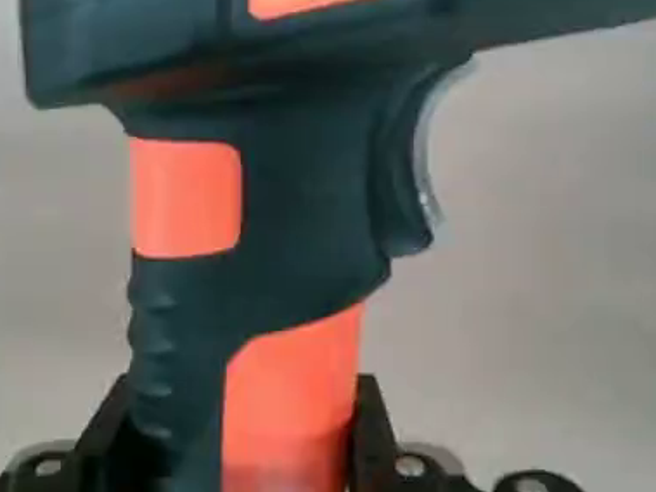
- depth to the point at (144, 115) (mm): 104
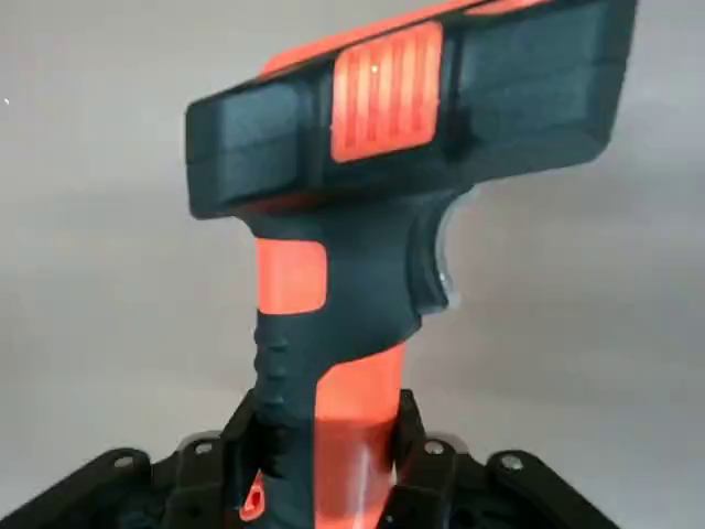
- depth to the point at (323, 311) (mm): 110
